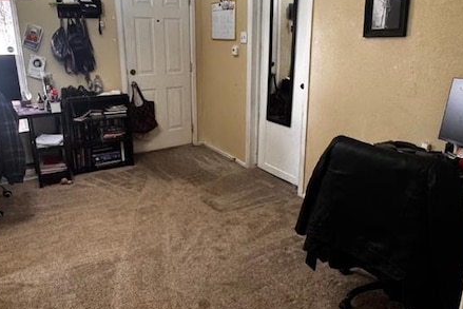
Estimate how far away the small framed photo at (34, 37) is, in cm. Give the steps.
Edges: (36, 25), (29, 49)
Physical size ~ 25.0 cm
Apparent size = sqrt((36 - 29)**2 + (49 - 25)**2) = 25 px
Focal length ~ 360 px
Distance = focal length * physical size / apparent size = 360 * 25.0 / 25 = 360.0 cm
